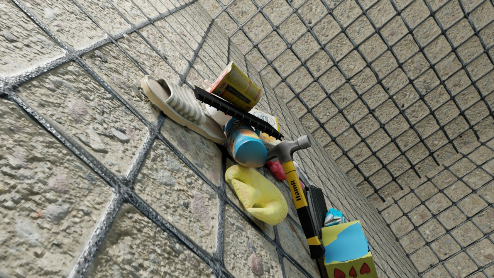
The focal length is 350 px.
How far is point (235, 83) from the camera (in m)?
0.87
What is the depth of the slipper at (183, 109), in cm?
80.3
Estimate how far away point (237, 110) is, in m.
0.88
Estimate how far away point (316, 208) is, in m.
1.14
